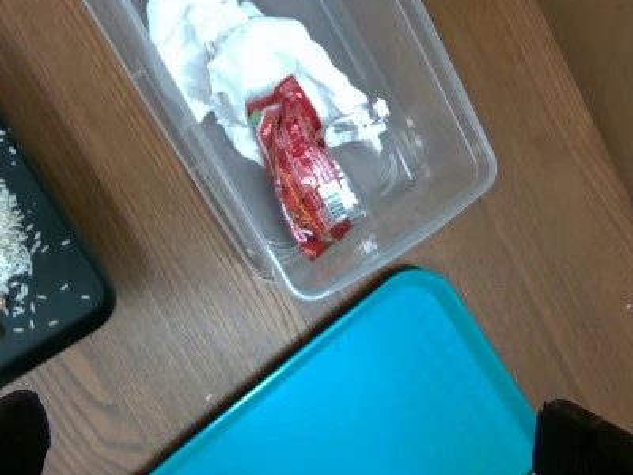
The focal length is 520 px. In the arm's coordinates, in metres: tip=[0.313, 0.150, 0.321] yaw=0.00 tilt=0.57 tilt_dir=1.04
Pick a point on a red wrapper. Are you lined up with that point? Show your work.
Red wrapper: pixel (304, 173)
Spot straight below the gripper: (161, 288)
Error right in the picture ≈ 0.100 m
Error up in the picture ≈ 0.090 m
Picture right, in the arm's axes = (cos(yaw), sin(yaw)) = (cos(0.00), sin(0.00)) = (1.000, 0.000)
Picture up, in the arm's axes = (-sin(yaw), cos(yaw)) = (0.000, 1.000)
Move = error right * picture right + error up * picture up = 0.100 * (1.000, 0.000) + 0.090 * (0.000, 1.000) = (0.100, 0.090) m
Goal = tip + move = (0.313, 0.150) + (0.100, 0.090) = (0.413, 0.240) m
Distance to move = sqrt(0.100^2 + 0.090^2) = 0.135 m
Lined up (within 0.02 m)? 0.135 >= 0.02, so no
